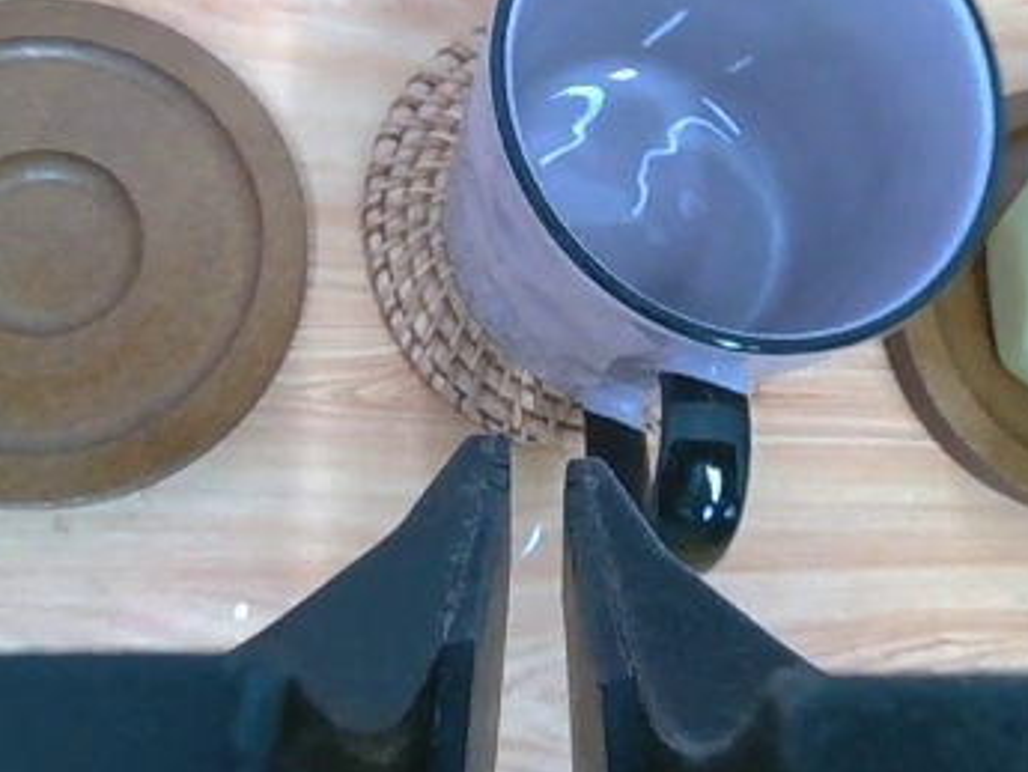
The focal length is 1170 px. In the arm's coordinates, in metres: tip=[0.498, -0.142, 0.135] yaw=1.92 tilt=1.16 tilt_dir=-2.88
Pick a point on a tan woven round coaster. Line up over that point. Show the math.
Tan woven round coaster: at (445, 344)
Spot straight below the gripper: (440, 551)
Offset right in the image ≈ -0.002 m
Offset up in the image ≈ 0.044 m
Image right, in the arm's axes = (cos(yaw), sin(yaw)) = (cos(1.92), sin(1.92)) = (-0.342, 0.940)
Image up, in the arm's axes = (-sin(yaw), cos(yaw)) = (-0.940, -0.342)
Move = offset right × image right + offset up × image up = -0.002 × (-0.342, 0.940) + 0.044 × (-0.940, -0.342) = (-0.041, -0.017) m
Goal = tip + move = (0.498, -0.142) + (-0.041, -0.017) = (0.457, -0.159) m
Distance to move = √((-0.041)² + (-0.017)²) = 0.044 m
Lined up to begin with (within 0.02 m)? 0.044 ≥ 0.02, so no
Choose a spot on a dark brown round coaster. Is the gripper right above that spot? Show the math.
Dark brown round coaster: at (28, 263)
Spot straight below the gripper: (440, 551)
Offset right in the image ≈ -0.091 m
Offset up in the image ≈ 0.054 m
Image right, in the arm's axes = (cos(yaw), sin(yaw)) = (cos(1.92), sin(1.92)) = (-0.342, 0.940)
Image up, in the arm's axes = (-sin(yaw), cos(yaw)) = (-0.940, -0.342)
Move = offset right × image right + offset up × image up = -0.091 × (-0.342, 0.940) + 0.054 × (-0.940, -0.342) = (-0.020, -0.104) m
Goal = tip + move = (0.498, -0.142) + (-0.020, -0.104) = (0.478, -0.246) m
Distance to move = √((-0.020)² + (-0.104)²) = 0.106 m
Lined up (within 0.02 m)? 0.106 ≥ 0.02, so no
